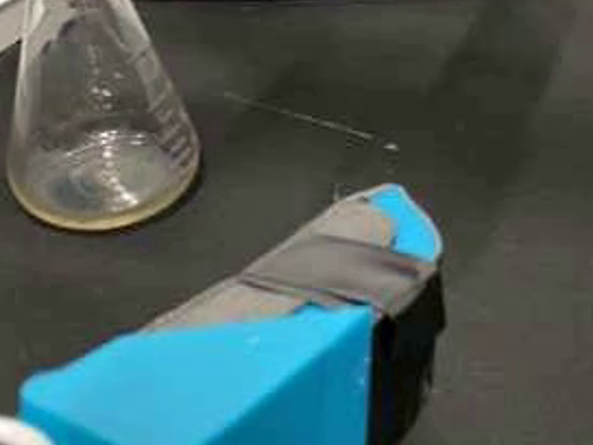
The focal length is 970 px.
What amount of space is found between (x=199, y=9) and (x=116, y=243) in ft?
0.700

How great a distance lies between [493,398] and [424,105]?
173 millimetres

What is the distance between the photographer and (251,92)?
1.482ft

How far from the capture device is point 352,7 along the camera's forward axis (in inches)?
20.71

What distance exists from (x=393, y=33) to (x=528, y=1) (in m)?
0.081

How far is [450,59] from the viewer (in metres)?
0.471

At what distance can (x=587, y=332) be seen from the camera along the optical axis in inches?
12.45

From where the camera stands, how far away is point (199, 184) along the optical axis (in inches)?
15.44

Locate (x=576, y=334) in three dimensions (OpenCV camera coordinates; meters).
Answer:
(0.087, 0.034, 0.316)

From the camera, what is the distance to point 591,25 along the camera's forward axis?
19.43 inches

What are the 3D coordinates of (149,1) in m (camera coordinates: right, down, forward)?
(-0.085, -0.127, 0.548)

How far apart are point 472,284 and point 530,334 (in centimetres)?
2.8

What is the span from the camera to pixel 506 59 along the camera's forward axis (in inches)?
18.42

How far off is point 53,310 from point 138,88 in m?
0.088

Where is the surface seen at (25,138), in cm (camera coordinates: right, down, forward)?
(-10.3, -3.2, 36.5)

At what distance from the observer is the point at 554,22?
19.61 inches

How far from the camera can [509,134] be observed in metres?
0.413

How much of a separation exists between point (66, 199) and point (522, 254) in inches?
6.56
